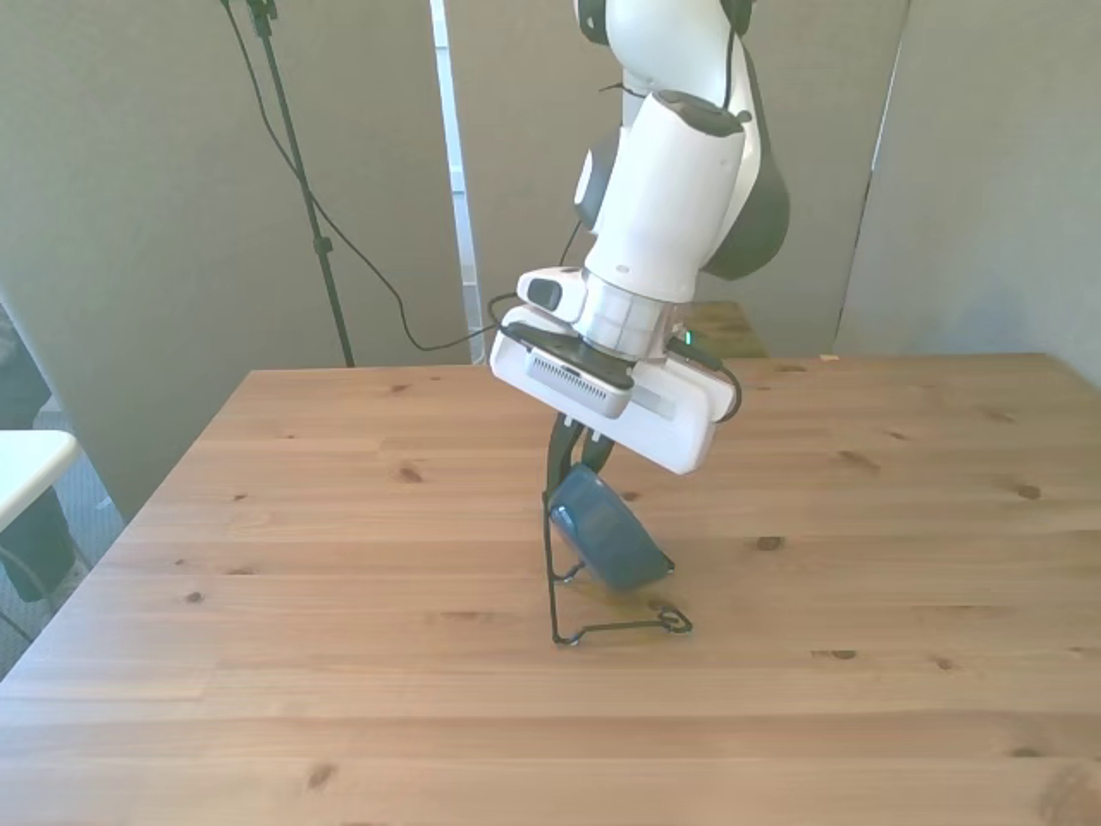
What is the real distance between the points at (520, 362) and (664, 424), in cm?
13.6
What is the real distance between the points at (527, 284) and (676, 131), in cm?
16.1
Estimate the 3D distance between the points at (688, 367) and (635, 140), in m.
0.168
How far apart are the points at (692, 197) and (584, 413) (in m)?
0.191
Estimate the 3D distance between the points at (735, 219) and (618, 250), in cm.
12.4
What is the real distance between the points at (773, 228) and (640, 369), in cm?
16.3
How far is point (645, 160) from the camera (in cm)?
45.3
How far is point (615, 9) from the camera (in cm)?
64.3
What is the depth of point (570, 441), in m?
0.580
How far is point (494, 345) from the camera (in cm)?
58.1
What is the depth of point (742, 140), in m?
0.461
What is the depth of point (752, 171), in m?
0.555
